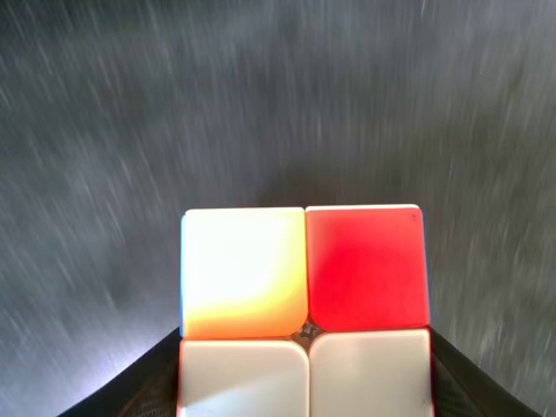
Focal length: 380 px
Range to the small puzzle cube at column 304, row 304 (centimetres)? 8.2 centimetres
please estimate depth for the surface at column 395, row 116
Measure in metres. 0.160 metres
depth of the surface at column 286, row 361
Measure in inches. 3.1 inches
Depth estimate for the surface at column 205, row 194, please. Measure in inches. 6.1 inches
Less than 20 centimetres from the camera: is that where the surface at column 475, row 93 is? yes
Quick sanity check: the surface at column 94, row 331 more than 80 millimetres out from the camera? yes
